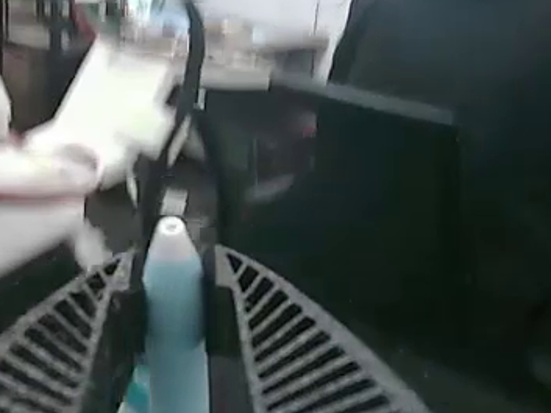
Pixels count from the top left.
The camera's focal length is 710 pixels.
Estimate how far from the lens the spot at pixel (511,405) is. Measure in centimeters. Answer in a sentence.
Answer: Along the camera's viewing axis, the spot at pixel (511,405) is 47.9 cm out.
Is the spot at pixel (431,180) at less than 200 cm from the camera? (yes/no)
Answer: Yes
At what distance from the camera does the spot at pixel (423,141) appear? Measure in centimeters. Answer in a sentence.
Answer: Relative to the camera, the spot at pixel (423,141) sits at a depth of 65.2 cm.
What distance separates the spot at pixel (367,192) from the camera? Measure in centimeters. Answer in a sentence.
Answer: In this image, the depth of the spot at pixel (367,192) is roughly 70.8 cm.
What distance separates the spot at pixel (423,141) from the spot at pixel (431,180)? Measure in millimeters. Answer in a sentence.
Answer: From the spot at pixel (423,141) to the spot at pixel (431,180) it is 39 mm.
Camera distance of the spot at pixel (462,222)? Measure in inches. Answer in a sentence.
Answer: Looking through the camera, the spot at pixel (462,222) is about 26.3 in away.
